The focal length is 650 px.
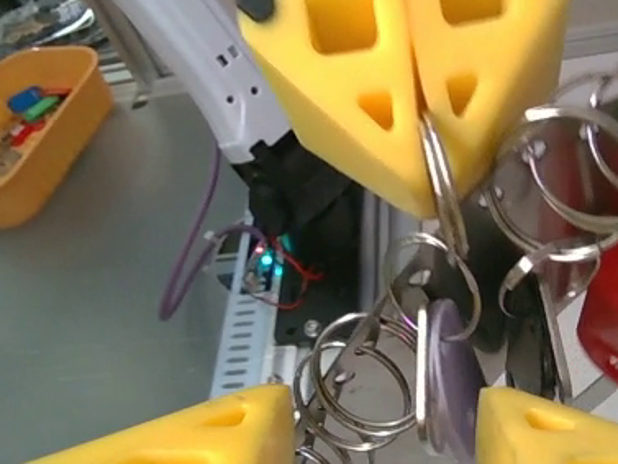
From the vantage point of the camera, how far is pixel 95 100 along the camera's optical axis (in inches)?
30.44

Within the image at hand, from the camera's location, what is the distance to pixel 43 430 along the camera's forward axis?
21.90 inches

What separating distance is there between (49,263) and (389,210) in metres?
0.346

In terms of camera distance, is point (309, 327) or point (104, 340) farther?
point (104, 340)

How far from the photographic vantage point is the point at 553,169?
10.8 cm

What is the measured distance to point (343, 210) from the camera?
533mm

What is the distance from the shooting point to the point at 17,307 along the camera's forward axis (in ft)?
2.138

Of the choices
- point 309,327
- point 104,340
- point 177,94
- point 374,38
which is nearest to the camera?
point 374,38

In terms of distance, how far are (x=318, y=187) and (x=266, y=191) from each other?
3.9 centimetres

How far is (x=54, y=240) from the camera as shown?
0.694 metres

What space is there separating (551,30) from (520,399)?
0.052 meters

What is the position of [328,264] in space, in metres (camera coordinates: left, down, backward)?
(-0.018, 0.027, -0.556)

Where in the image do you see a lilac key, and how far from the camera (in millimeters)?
(449, 369), 104 millimeters

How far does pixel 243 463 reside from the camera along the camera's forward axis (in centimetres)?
7.1

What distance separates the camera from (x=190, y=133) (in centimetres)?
74.0

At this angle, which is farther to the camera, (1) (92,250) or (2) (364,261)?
(1) (92,250)

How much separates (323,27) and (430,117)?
22mm

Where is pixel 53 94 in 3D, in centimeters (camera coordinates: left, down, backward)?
(32.2, -17.6, -84.0)
